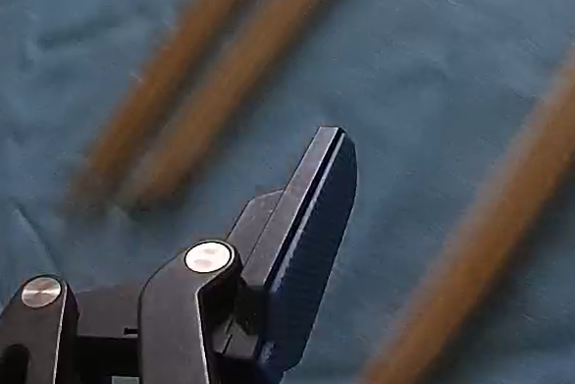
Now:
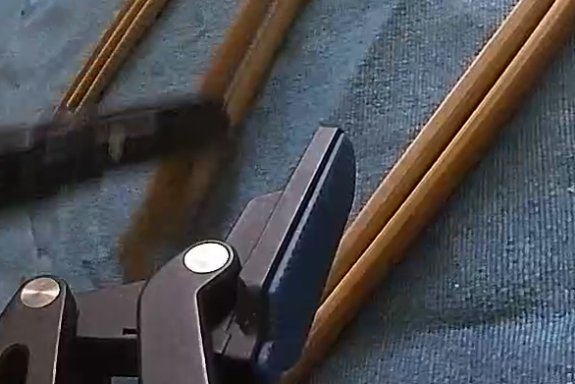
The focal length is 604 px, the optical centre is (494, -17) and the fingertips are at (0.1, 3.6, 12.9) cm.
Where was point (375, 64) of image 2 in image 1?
[427, 135]
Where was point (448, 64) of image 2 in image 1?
[494, 134]
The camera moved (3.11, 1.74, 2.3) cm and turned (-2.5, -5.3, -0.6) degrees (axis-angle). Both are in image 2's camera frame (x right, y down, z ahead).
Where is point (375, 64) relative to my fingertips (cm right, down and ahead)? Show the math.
In image 1: (427, 135)
Lens distortion: small
Without the rotation = (427, 135) rotated by (2.5, 5.3, 0.6) degrees = (482, 106)
Parallax in x = 482 - 375 = 107 px
Pixels from centre = 482 - 494 = -12 px
Depth = (focal length × move right - pixels from centre × move ahead) / parallax = (604 × 3.11 - (-12) × 2.3) / 107 = (1878.44 - (-27.6)) / 107 = 1906.04 / 107 = 17.8 cm
Right of the camera = (x - centre x) × depth / focal length = (375 - 494) × 17.8 / 604 = -3.5 cm
Down from the camera = (y - centre y) × depth / focal length = (64 - (-17)) × 17.8 / 604 = 2.4 cm
From the fingertips = (right, down, depth) - fingertips = (-3.5, 2.4, 17.8) - (0.1, 3.6, 12.9) = (-3.6, -1.2, 4.9) cm
Is that point where the fingertips would close? no
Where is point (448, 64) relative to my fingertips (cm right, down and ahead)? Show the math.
In image 1: (494, 134)
Lens distortion: small
Without the rotation = (494, 134) rotated by (2.5, 5.3, 0.6) degrees = (548, 107)
Parallax in x = 548 - 448 = 100 px
Pixels from centre = 548 - 494 = 54 px
Depth = (focal length × move right - pixels from centre × move ahead) / parallax = (604 × 3.11 - 54 × 2.3) / 100 = (1878.44 - 124.2) / 100 = 1754.24 / 100 = 17.5 cm
Right of the camera = (x - centre x) × depth / focal length = (448 - 494) × 17.5 / 604 = -1.3 cm
Down from the camera = (y - centre y) × depth / focal length = (64 - (-17)) × 17.5 / 604 = 2.3 cm
From the fingertips = (right, down, depth) - fingertips = (-1.3, 2.3, 17.5) - (0.1, 3.6, 12.9) = (-1.4, -1.3, 4.6) cm
Is that point where the fingertips would close? no
